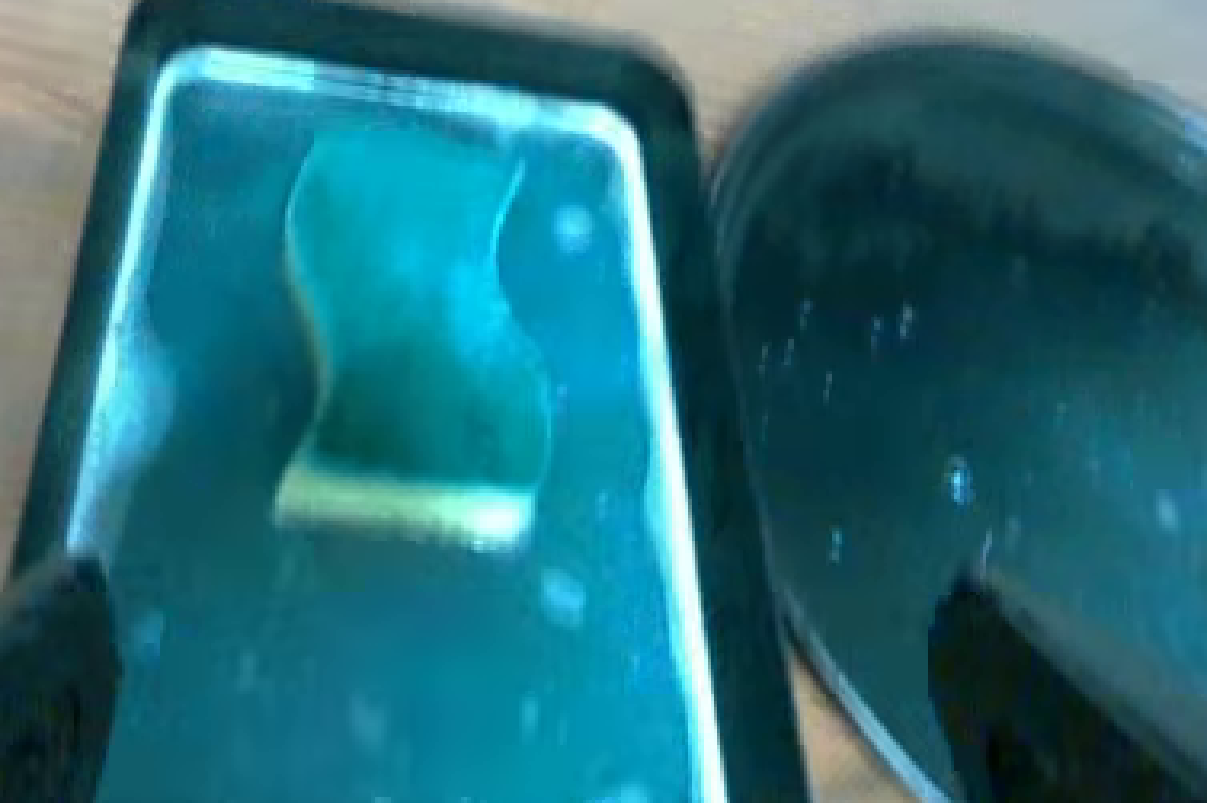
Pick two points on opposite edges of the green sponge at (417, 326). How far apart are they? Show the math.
Actual size ≈ 12.6 cm
Edge pixels: (410, 536), (424, 133)
Size in the image = sqrt((424 - 410)^2 + (536 - 133)^2) = 403 px
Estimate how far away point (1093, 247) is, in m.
0.434
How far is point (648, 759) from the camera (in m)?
0.269
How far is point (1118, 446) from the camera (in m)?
0.379
